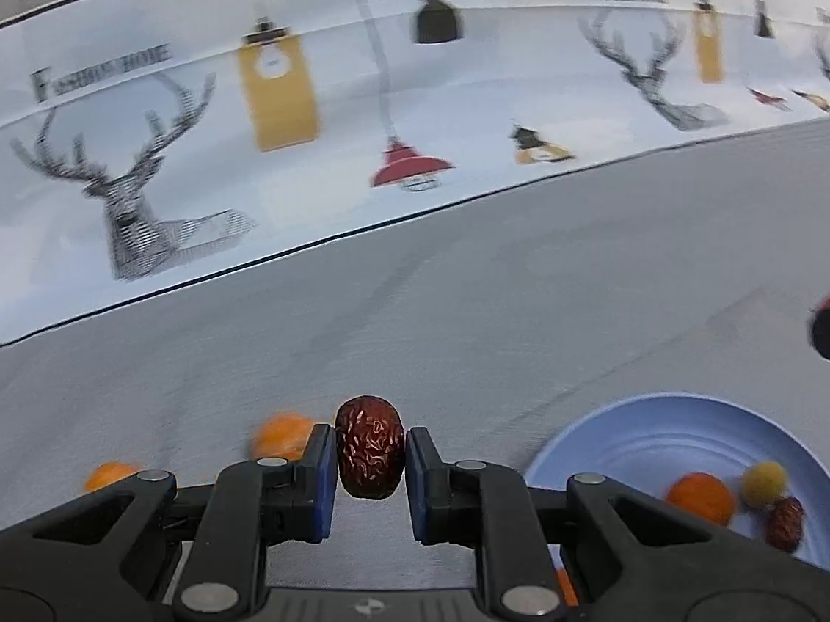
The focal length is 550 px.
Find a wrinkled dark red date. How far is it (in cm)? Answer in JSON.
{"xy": [369, 445], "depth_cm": 14.2}
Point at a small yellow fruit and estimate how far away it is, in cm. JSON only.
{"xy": [765, 480], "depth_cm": 22.0}
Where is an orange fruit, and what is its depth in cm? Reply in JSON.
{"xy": [699, 494], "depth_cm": 21.3}
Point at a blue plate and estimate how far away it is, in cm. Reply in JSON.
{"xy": [646, 441], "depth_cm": 26.3}
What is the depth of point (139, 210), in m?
0.439
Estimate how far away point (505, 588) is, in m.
0.063
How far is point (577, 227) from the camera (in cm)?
42.0
